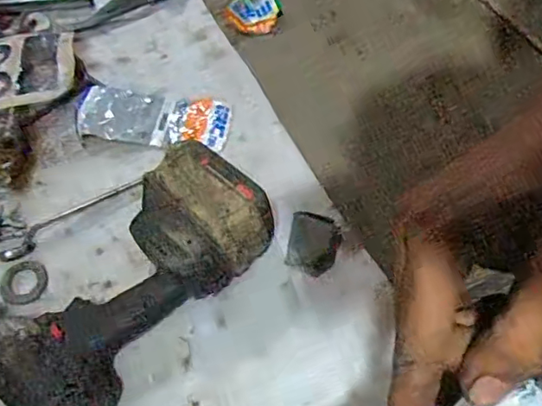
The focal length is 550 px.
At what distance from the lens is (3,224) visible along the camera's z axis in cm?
55.4

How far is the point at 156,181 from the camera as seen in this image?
492 mm

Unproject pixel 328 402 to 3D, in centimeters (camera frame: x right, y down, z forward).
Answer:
(4.6, 15.8, 43.3)

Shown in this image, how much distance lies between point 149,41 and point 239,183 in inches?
13.21

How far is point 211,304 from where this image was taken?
501 mm

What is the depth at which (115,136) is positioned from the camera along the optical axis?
0.617 m

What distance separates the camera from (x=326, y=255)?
51.4 cm

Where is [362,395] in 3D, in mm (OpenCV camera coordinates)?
(72, 151, 431)

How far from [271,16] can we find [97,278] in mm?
426

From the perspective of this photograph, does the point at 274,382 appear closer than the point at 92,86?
Yes

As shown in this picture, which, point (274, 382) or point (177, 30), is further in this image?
point (177, 30)

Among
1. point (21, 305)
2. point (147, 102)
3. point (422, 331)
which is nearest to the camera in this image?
point (422, 331)

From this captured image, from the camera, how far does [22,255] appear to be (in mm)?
534

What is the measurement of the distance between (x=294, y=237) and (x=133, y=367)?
188mm

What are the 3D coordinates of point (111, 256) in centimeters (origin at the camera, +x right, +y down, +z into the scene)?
(-15.7, 5.2, 53.8)

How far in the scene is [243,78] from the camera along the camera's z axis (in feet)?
2.181

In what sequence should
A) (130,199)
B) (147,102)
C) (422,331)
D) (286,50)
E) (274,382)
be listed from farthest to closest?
(286,50)
(147,102)
(130,199)
(274,382)
(422,331)

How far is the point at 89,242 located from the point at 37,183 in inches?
4.48

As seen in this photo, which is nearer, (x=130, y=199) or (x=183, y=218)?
(x=183, y=218)

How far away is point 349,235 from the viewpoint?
52.1 cm

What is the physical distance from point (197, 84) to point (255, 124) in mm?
99

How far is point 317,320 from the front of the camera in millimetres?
481

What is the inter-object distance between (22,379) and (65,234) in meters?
0.159
